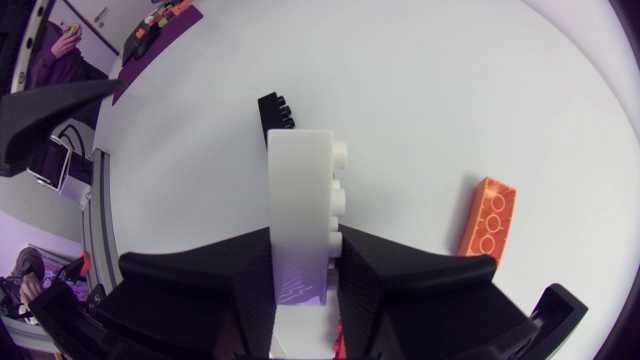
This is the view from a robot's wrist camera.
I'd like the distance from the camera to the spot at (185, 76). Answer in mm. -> 324 mm
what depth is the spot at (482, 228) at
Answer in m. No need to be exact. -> 0.12 m
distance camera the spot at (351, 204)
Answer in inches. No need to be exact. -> 7 in
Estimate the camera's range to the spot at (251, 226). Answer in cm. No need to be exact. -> 19 cm
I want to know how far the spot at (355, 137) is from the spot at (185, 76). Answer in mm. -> 313 mm
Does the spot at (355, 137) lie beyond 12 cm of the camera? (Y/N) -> Y
